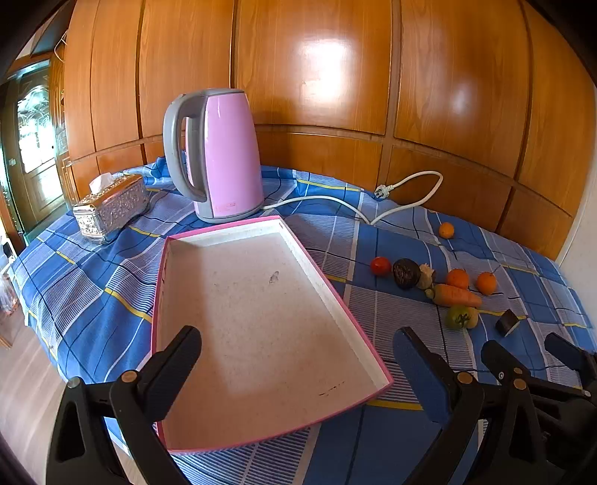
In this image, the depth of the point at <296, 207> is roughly 17.8 inches.
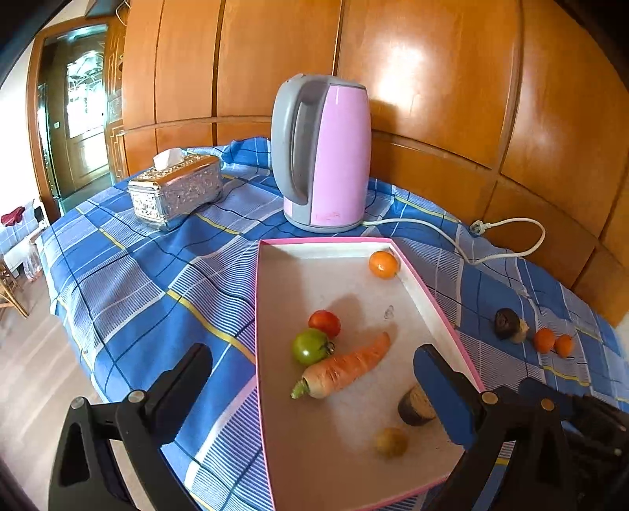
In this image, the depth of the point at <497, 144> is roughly 13.0 inches.
